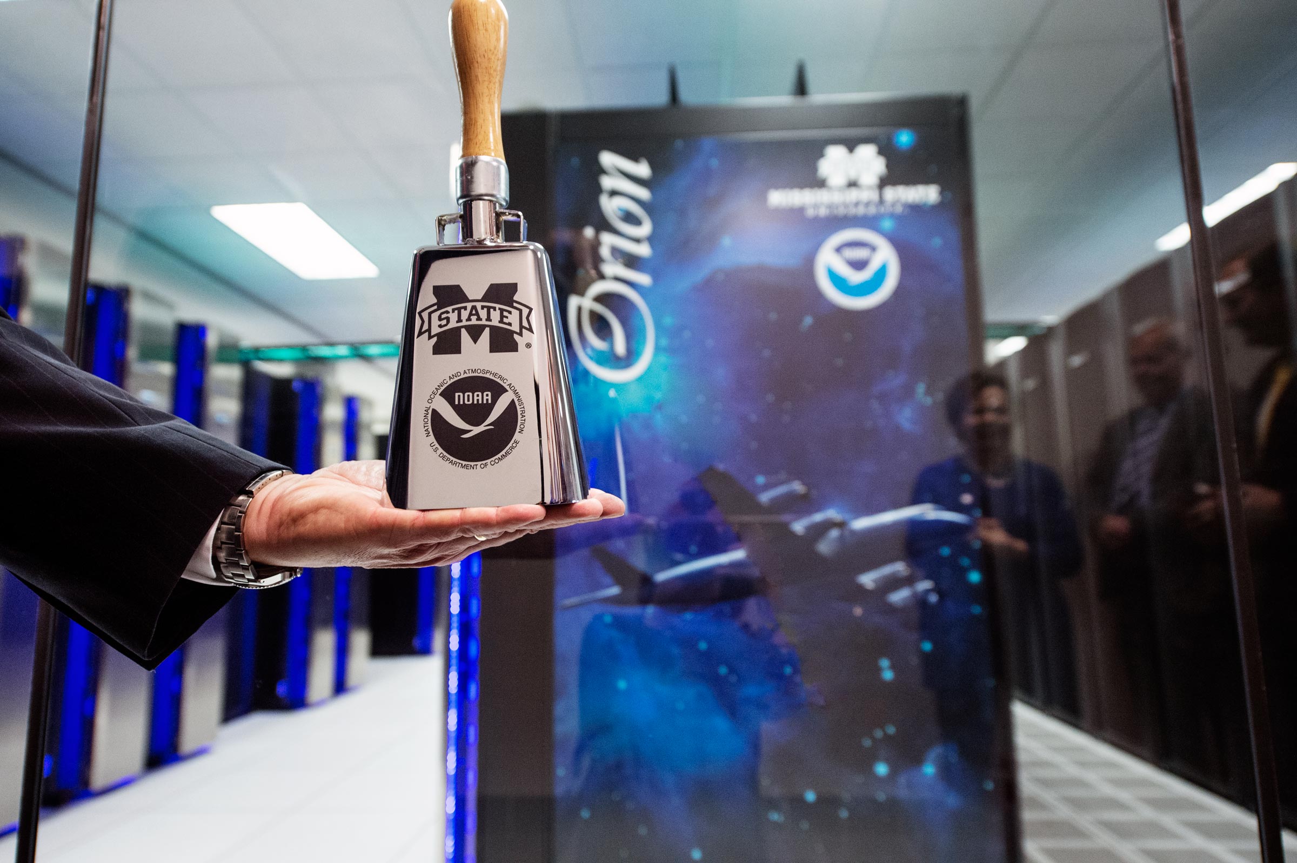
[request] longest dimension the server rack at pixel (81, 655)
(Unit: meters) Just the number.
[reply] 1.95
